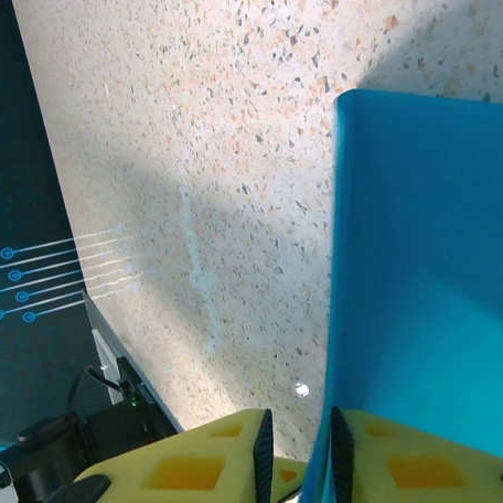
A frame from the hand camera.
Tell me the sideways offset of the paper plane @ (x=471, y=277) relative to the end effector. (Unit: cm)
Right by 4.1 centimeters
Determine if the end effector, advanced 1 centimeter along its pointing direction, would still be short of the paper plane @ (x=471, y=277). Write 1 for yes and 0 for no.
1
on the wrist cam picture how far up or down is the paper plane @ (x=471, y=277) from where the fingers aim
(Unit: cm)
Up by 2.4 centimeters
